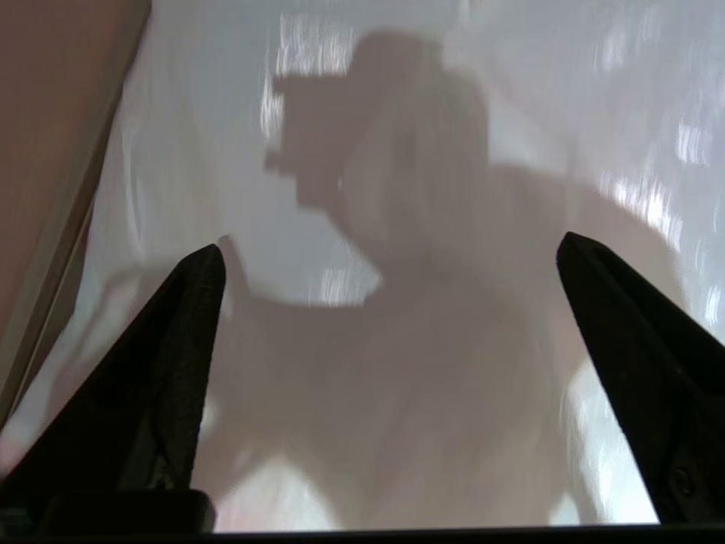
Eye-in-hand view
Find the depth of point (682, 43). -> 0.223 m
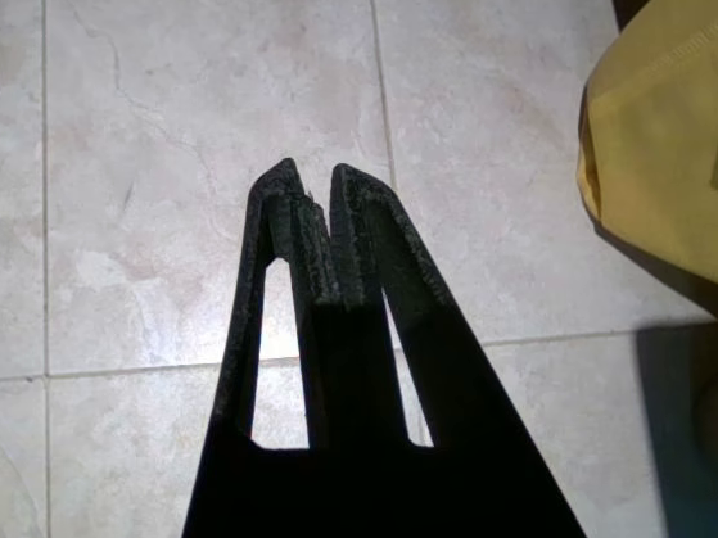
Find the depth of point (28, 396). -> 0.668 m
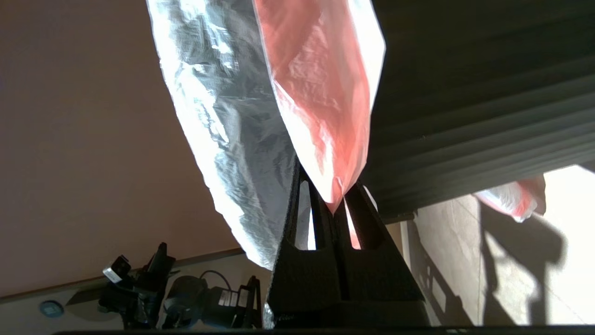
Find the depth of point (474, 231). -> 0.484 m
